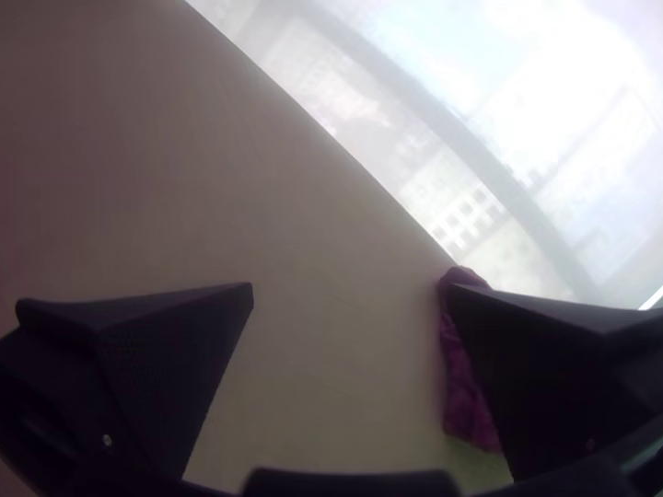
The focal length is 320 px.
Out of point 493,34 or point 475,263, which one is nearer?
point 493,34

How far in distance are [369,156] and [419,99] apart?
0.177m

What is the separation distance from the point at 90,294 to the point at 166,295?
11.9cm

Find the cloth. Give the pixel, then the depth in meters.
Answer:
[466,391], 0.261 meters

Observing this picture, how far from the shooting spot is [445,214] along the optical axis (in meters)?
0.683

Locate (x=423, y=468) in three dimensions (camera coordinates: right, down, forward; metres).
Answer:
(0.068, 0.180, 0.202)

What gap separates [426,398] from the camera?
0.262 m

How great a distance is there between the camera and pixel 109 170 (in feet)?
0.642

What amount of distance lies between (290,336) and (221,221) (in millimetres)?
108

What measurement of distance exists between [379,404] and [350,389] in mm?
30

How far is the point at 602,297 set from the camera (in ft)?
1.799

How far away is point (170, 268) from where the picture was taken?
19.3cm

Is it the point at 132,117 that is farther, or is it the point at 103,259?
the point at 132,117

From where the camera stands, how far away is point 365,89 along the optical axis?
26.40 inches

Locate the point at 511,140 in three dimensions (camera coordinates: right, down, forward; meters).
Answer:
(0.379, -0.220, 0.560)

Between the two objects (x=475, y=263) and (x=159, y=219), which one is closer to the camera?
(x=159, y=219)

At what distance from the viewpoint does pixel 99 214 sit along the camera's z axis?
17.2cm

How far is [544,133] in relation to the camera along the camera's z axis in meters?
0.519
